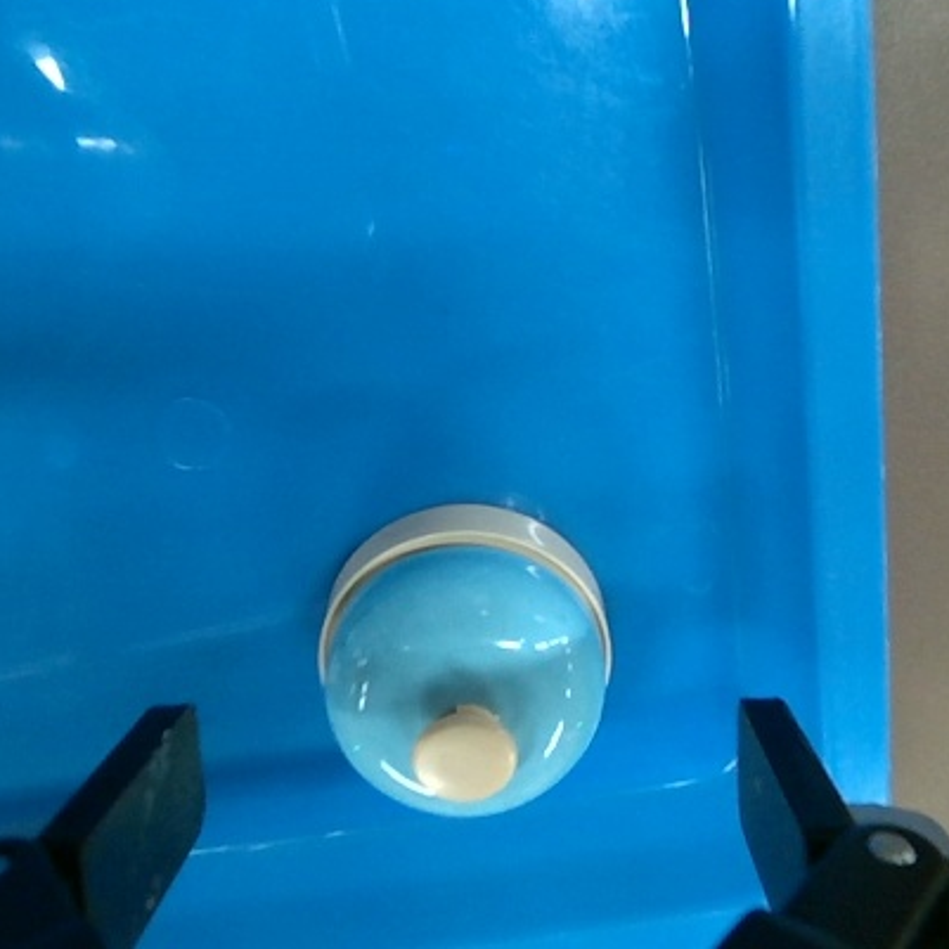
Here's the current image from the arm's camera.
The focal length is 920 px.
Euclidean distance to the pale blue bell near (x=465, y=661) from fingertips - 0.5 in
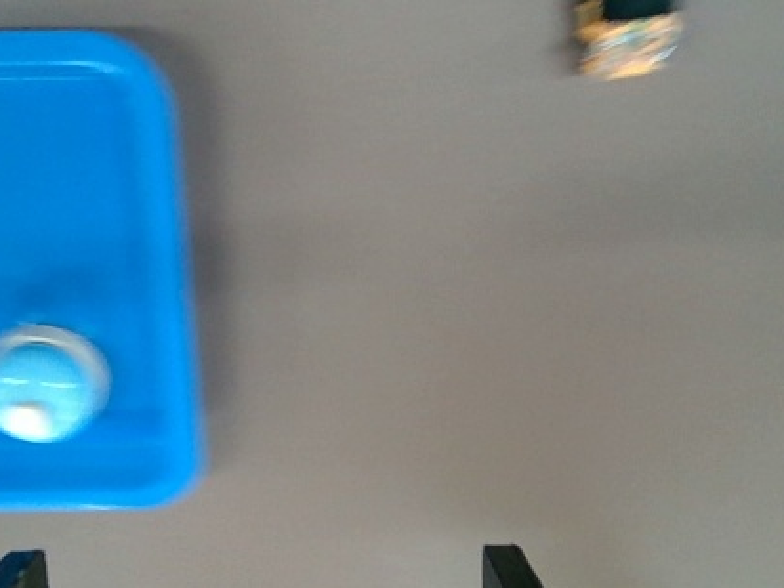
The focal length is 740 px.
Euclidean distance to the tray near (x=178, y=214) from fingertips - 9.6 in
